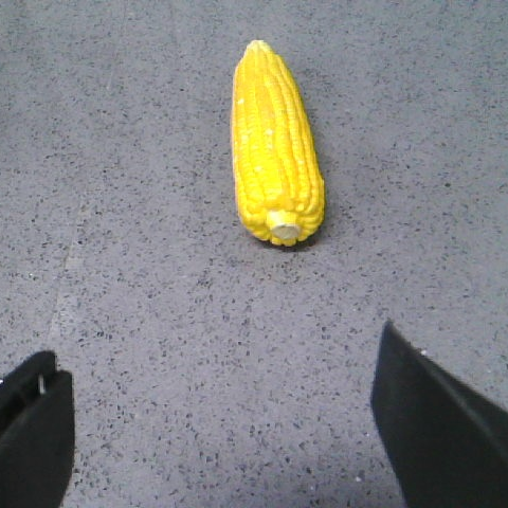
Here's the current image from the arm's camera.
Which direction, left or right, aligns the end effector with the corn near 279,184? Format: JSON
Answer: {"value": "right"}
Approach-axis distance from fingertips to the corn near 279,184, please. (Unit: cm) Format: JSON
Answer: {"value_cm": 17.8}
